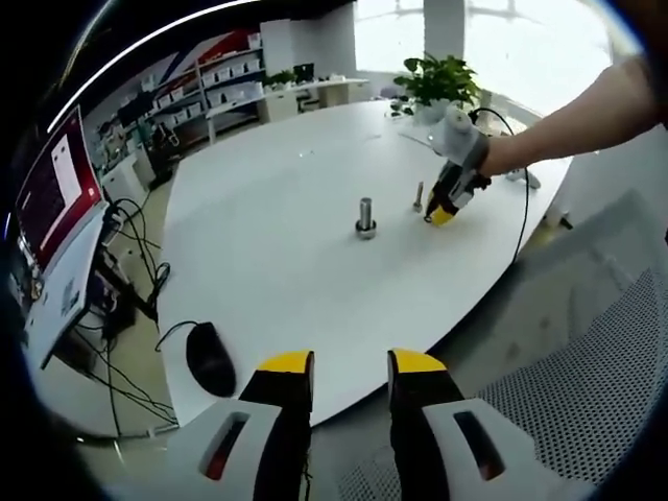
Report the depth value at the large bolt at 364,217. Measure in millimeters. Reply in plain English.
From where the picture was taken, the large bolt at 364,217 is about 340 mm away.

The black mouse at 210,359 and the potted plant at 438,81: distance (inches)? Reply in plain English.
The black mouse at 210,359 and the potted plant at 438,81 are 45.5 in apart.

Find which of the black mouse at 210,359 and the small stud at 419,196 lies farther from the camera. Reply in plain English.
As for the black mouse at 210,359 and the small stud at 419,196, the farther away is the small stud.

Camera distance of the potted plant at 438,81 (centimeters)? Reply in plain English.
In this image, the depth of the potted plant at 438,81 is roughly 68.5 cm.

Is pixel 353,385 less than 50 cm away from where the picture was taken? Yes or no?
yes

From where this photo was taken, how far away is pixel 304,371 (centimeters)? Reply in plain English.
Relative to the camera, pixel 304,371 sits at a depth of 8.4 cm.

